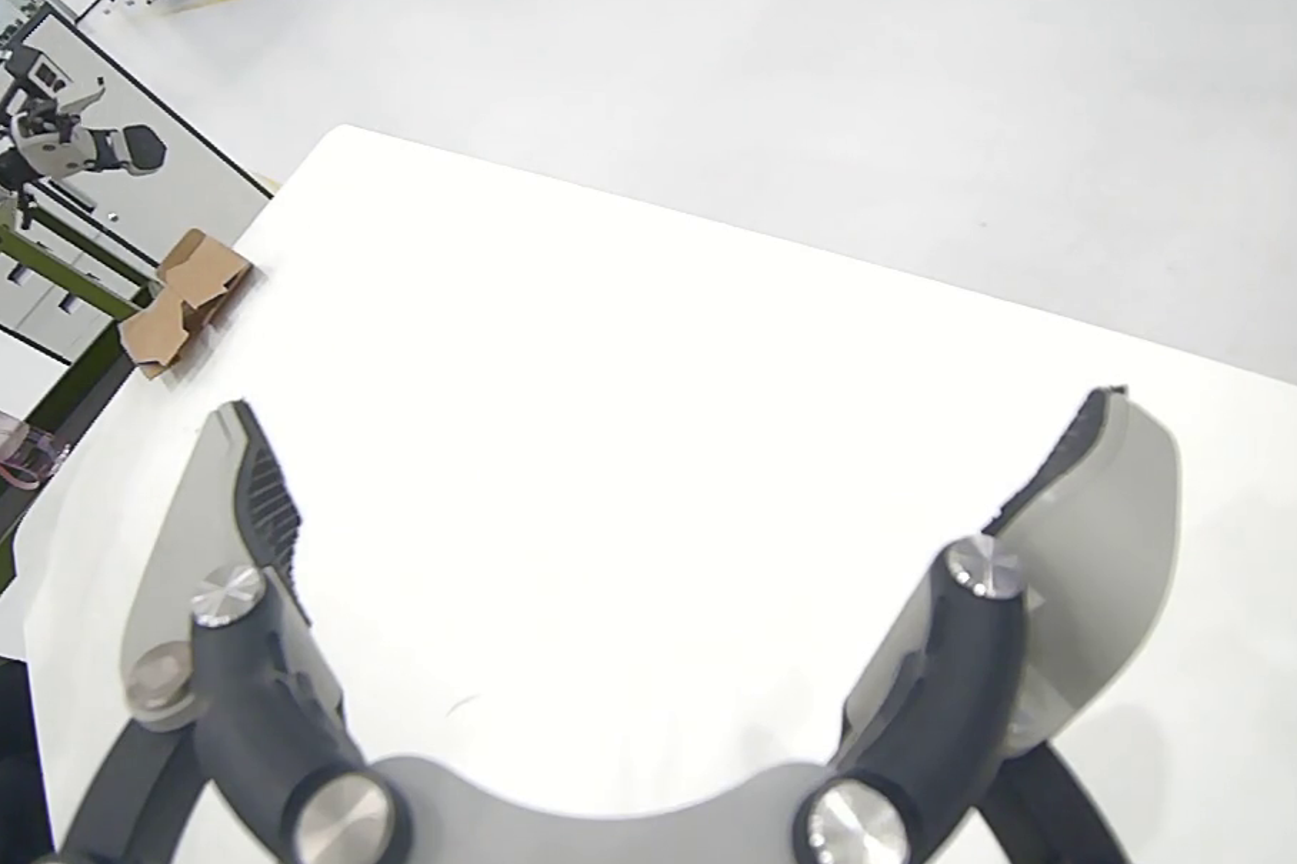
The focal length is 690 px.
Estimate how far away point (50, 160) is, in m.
0.671
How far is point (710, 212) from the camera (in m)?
1.355
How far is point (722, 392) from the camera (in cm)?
35.8
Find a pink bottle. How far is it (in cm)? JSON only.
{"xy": [26, 454], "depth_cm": 101.5}
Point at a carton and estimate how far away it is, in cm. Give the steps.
Location: (197, 272)
Endpoints: (130, 357), (224, 244)
Apparent size = √((224 - 130)² + (357 - 244)²) = 147 px
True size ≈ 14.7 cm
Distance = focal length · true size / apparent size = 690 · 14.7 / 147 = 69.0 cm
